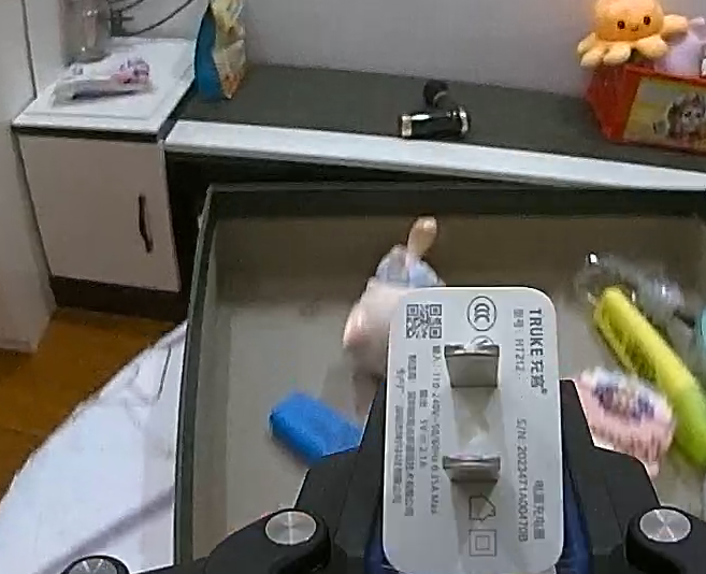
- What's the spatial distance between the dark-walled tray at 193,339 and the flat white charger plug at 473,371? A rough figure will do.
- approx 7 inches
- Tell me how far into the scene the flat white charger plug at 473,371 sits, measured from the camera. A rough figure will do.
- I'd say 4 inches.
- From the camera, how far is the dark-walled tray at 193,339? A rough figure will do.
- Looks like 10 inches.
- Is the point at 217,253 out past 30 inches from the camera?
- no
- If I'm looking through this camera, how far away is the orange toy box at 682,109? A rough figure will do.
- I'd estimate 43 inches.
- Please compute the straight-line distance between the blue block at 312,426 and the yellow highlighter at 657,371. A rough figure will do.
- Around 6 inches, point to point.
